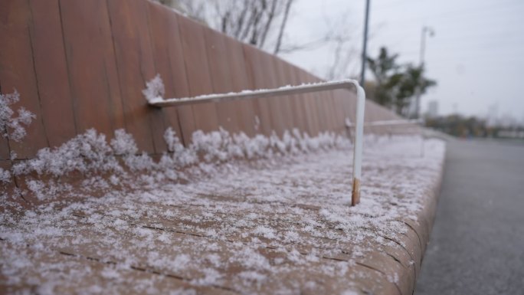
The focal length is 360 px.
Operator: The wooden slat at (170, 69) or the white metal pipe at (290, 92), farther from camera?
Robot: the wooden slat
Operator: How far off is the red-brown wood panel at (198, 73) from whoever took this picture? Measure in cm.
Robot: 97 cm
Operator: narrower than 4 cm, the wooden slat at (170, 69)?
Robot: no
